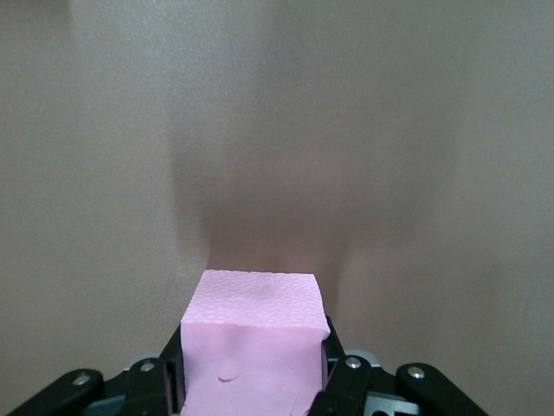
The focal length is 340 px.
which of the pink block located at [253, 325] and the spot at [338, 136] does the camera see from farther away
the spot at [338, 136]
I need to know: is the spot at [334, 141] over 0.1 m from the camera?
Yes.
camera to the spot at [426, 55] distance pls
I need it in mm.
The spot at [426, 55] sits about 164 mm away.
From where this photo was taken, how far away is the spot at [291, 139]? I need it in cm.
16.9 cm from the camera.
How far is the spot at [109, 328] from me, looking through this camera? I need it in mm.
Roughly 184 mm.
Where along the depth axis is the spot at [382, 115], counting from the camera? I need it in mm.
About 169 mm.
